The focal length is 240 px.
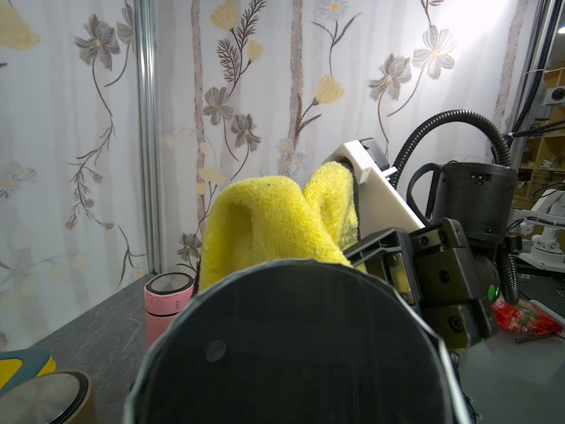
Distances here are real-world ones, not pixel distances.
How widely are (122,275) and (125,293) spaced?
0.084 metres

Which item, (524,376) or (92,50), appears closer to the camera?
(524,376)

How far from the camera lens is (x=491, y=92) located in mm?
596

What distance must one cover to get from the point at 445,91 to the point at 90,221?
100.4 centimetres

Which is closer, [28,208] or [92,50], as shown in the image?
[28,208]

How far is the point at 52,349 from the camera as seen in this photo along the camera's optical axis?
1.671 feet

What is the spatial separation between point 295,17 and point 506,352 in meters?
1.018

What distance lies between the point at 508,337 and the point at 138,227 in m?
1.160

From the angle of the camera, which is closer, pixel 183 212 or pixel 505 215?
pixel 505 215

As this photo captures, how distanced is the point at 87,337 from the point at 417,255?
0.673m

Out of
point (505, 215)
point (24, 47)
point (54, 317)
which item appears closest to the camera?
point (505, 215)

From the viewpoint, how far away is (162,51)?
73.2 cm

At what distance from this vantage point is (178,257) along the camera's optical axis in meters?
0.863

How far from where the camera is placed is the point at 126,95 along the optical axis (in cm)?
71.2

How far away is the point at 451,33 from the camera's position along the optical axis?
1.930 feet

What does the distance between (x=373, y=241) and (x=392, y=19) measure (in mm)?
724

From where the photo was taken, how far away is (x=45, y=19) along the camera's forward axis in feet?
1.709

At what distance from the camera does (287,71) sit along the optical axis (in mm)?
680

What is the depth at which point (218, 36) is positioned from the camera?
27.33 inches

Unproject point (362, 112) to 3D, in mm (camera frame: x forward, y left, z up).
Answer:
(666, -235, 269)

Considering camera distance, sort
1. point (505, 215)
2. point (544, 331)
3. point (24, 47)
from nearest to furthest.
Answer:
point (505, 215) → point (24, 47) → point (544, 331)

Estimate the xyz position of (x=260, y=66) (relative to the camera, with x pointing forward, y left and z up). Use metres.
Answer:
(0.690, 0.060, 0.395)

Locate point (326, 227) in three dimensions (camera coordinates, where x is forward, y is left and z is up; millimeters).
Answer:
(128, -25, -8)
